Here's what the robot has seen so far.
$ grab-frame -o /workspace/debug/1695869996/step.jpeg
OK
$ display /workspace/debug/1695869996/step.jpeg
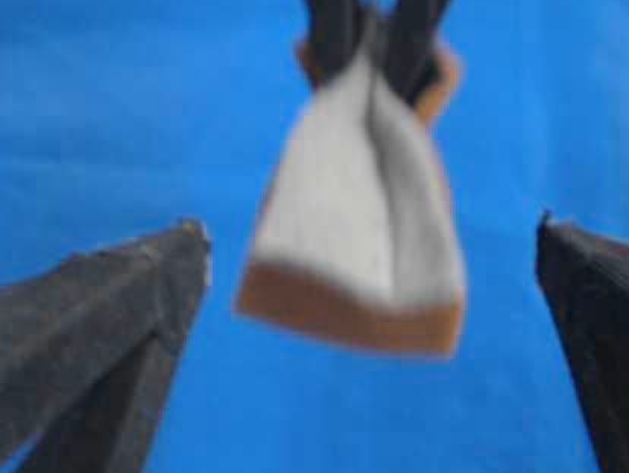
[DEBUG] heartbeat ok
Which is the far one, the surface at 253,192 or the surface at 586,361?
The surface at 253,192

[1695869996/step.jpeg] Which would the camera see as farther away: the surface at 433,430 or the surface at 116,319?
The surface at 433,430

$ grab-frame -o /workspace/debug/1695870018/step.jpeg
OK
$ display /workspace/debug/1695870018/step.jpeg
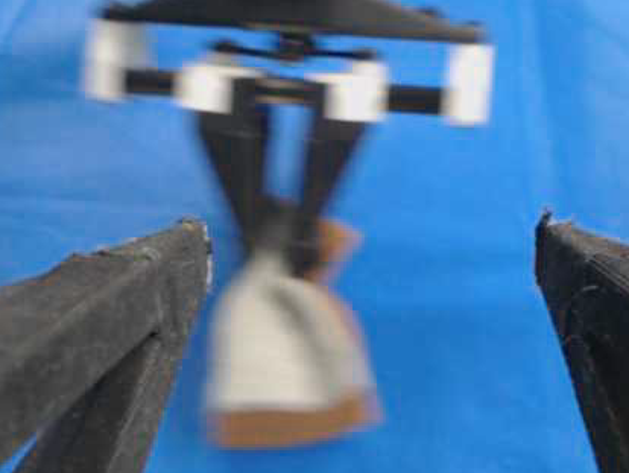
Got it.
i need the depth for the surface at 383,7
~30.4 centimetres

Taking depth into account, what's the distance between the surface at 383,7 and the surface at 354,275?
~13.4 centimetres

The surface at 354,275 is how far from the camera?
~40.5 centimetres

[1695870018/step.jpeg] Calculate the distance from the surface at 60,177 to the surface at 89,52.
~7.6 centimetres

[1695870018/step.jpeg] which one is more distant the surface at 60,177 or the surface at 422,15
The surface at 60,177

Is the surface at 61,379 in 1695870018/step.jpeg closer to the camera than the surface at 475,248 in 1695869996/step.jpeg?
Yep

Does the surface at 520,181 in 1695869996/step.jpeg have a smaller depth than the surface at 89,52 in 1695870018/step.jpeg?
Yep

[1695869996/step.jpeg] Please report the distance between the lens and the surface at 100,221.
~38.5 centimetres

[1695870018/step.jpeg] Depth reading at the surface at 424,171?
~43.5 centimetres

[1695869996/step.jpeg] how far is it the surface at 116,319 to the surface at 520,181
~29.6 centimetres

